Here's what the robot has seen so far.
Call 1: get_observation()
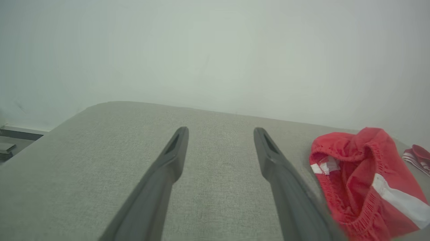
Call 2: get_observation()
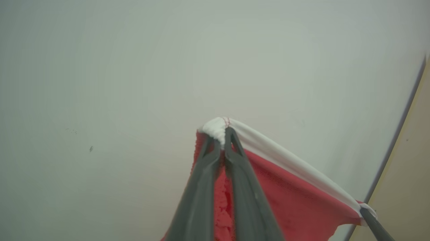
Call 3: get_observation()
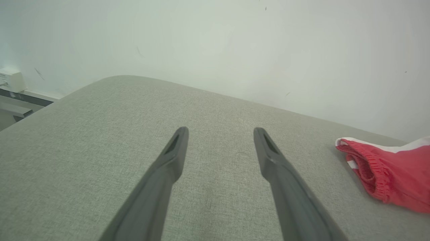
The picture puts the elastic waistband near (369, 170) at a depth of 24.7 cm.
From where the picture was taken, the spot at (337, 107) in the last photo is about 64.4 cm away.
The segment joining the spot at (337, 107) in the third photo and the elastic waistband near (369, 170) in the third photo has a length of 49.5 cm.
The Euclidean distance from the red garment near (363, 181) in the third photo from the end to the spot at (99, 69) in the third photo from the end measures 80.5 cm.
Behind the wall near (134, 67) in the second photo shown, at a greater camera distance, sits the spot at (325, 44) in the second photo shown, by 12.4 cm.
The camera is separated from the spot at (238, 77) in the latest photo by 61.6 cm.
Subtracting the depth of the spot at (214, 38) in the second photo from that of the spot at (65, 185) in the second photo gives -15.8 cm.
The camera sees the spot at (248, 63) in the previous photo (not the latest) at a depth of 44.5 cm.
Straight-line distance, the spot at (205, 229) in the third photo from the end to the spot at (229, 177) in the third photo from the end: 8.9 cm.
